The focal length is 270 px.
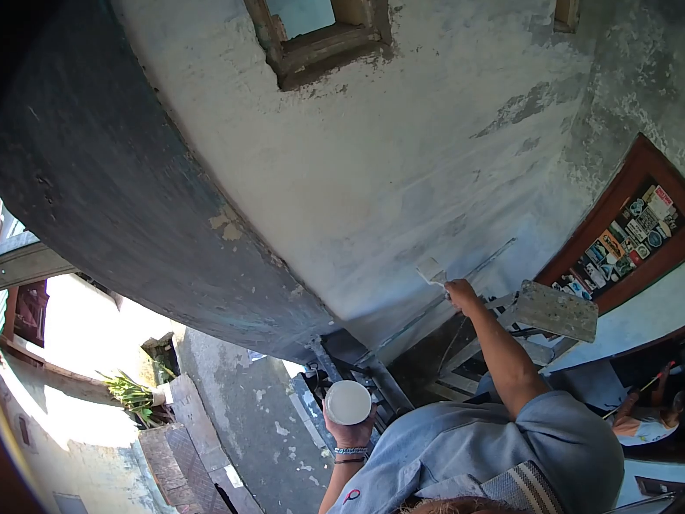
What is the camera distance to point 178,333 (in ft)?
7.593

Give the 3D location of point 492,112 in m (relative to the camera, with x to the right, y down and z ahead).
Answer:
(0.301, -0.307, 0.435)

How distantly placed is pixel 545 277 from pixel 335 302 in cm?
128.1

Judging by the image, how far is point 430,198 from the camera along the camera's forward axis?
22.82 inches

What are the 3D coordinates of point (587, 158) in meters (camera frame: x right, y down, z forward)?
(0.871, -0.372, 0.618)

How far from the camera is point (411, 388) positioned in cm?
177.9

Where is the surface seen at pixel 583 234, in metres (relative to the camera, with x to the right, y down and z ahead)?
(1.051, -0.105, 0.823)

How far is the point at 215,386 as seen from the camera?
6.755ft

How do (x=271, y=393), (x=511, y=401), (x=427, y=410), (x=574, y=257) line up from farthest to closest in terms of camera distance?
(x=271, y=393) → (x=574, y=257) → (x=427, y=410) → (x=511, y=401)

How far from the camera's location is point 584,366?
124.0cm

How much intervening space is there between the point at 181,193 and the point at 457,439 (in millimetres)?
440

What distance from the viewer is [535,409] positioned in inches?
9.08

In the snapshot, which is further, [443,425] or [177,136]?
[443,425]

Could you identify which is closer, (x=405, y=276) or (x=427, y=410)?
(x=427, y=410)

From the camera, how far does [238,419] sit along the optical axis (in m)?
1.887

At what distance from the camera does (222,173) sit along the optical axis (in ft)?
0.935

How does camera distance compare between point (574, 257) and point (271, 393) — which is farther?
point (271, 393)

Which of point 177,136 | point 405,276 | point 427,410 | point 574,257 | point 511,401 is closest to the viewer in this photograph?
point 177,136

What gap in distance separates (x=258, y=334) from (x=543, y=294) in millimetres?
814

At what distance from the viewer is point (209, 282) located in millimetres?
375

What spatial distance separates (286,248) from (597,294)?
135.3 centimetres

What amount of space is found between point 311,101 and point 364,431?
1.869 feet

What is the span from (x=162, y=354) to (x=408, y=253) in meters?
2.906
